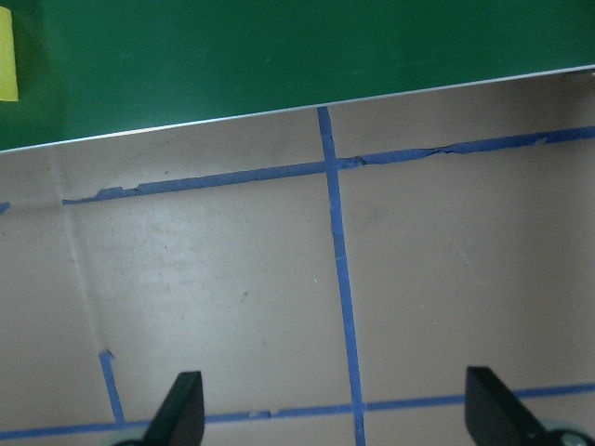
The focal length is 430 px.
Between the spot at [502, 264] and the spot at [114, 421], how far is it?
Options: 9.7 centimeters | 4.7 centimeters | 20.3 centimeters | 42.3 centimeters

42.3 centimeters

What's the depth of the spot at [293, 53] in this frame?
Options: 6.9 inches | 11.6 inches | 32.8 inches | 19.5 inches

11.6 inches

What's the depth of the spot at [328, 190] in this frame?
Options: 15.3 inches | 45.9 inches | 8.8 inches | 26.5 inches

15.3 inches

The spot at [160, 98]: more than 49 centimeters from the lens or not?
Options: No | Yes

No

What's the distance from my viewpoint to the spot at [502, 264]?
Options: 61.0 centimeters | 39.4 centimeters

39.4 centimeters

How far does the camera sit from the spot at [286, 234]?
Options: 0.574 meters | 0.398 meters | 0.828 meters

0.398 meters

